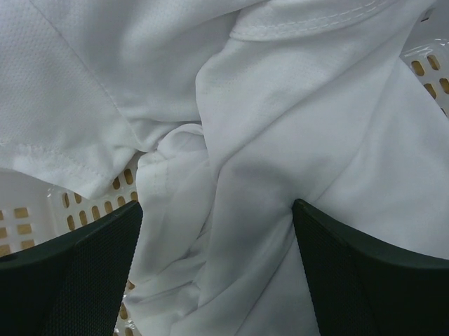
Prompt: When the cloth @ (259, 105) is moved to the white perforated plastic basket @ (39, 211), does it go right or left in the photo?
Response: left

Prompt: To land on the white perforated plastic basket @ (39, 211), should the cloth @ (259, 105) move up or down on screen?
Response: down

